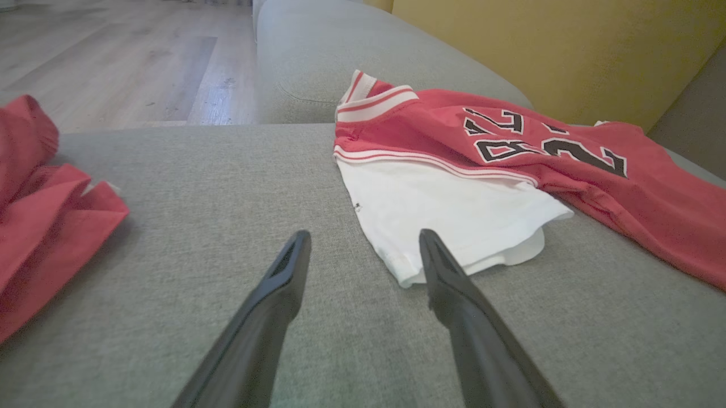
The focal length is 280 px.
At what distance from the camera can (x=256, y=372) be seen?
0.199 feet

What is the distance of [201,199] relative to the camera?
0.170 m

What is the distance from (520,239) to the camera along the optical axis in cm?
15.5

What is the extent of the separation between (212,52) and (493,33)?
148.3cm

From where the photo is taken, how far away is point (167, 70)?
125.8 centimetres

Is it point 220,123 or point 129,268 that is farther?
point 220,123

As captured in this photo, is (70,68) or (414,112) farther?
(70,68)

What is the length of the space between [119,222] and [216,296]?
2.54 inches

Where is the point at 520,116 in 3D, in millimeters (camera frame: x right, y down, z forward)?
(151, -96, 261)

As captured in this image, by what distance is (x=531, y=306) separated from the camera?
143 mm

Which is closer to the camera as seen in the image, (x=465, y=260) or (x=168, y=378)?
(x=168, y=378)

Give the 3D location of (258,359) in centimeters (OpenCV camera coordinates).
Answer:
(-2.4, 3.3, 6.2)

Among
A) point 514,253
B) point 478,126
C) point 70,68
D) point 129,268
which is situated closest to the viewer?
point 129,268

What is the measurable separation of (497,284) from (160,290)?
0.168m

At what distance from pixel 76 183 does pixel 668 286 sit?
34.3 centimetres

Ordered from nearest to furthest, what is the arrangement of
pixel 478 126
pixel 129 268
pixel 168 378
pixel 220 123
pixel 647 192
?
pixel 168 378
pixel 129 268
pixel 647 192
pixel 478 126
pixel 220 123

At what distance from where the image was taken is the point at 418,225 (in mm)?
169

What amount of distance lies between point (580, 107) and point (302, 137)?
0.608 metres

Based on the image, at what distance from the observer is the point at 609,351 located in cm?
13.1

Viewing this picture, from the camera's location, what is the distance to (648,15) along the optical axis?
43.9 centimetres

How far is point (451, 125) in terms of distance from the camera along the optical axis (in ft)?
0.736

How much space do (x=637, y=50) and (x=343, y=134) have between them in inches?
24.05

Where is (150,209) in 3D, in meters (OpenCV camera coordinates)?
(-0.124, -0.004, 0.158)
